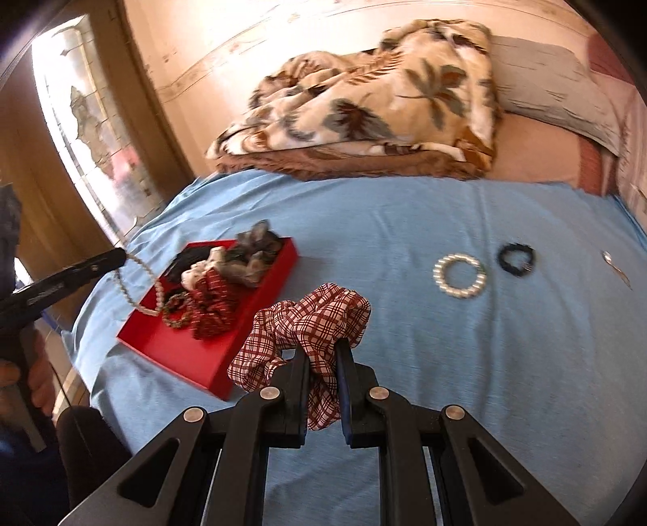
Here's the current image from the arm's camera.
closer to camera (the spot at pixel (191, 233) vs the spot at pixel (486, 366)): the spot at pixel (486, 366)
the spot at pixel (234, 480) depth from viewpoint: 0.04 m
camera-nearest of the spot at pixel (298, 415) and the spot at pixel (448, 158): the spot at pixel (298, 415)
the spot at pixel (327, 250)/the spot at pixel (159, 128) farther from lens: the spot at pixel (159, 128)
